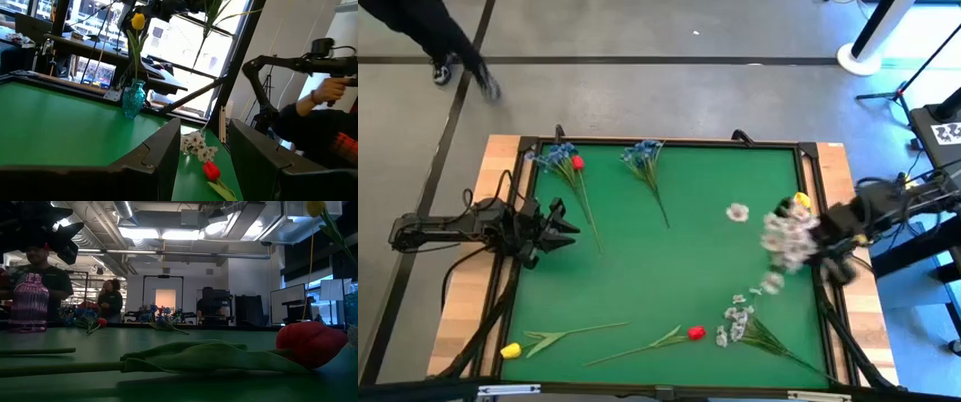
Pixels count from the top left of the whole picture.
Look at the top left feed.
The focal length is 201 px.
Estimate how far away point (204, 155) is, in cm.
58.9
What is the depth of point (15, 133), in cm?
42.3
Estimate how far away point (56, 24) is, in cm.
105.4
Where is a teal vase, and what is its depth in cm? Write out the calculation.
Location: (134, 99)
Opposite edges: (122, 96), (145, 101)
Size in the image = √((145 − 122)² + (101 − 96)²) = 24 px
Physical size ≈ 8.1 cm
Distance from the camera = focal length × physical size ÷ size in the image = 201 × 8.1 ÷ 24 = 67.8 cm
